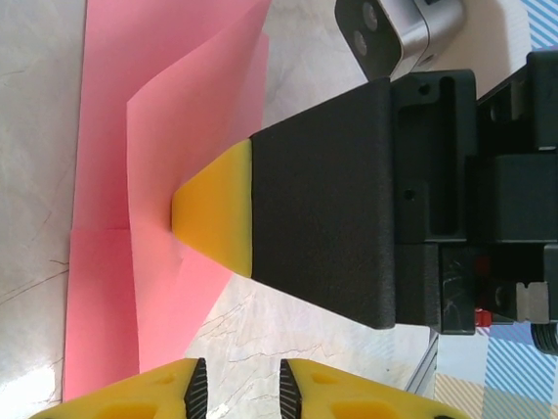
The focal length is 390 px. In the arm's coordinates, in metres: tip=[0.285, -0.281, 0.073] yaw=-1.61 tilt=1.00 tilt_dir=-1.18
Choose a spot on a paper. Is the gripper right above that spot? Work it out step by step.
Paper: pixel (185, 57)
Going straight down, the gripper lands at: (102, 332)
Gap right in the image ≈ 0.036 m
Gap up in the image ≈ 0.095 m
Image right, in the arm's axes = (cos(yaw), sin(yaw)) = (cos(-1.61), sin(-1.61)) = (-0.039, -0.999)
Image up, in the arm's axes = (-sin(yaw), cos(yaw)) = (0.999, -0.039)
Move = gap right × image right + gap up × image up = 0.036 × (-0.039, -0.999) + 0.095 × (0.999, -0.039) = (0.094, -0.040) m
Target = tip + move = (0.285, -0.281) + (0.094, -0.040) = (0.379, -0.321) m
Distance to move = √(0.094² + (-0.040)²) = 0.102 m
Lined up (within 0.02 m)? 0.102 ≥ 0.02, so no
